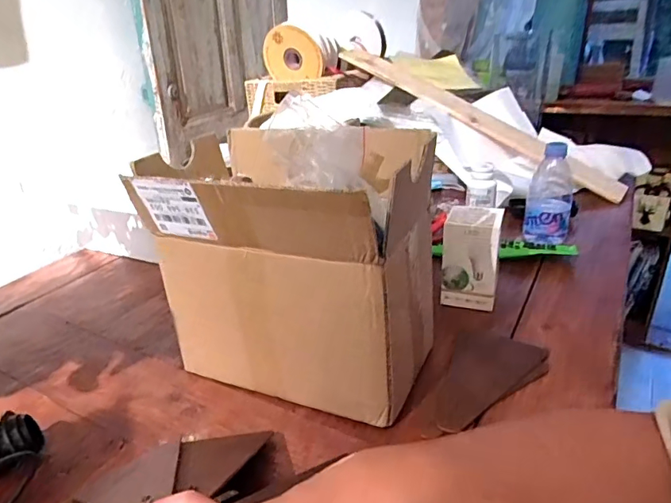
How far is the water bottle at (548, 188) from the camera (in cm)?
76.7
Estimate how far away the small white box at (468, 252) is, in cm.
63.7
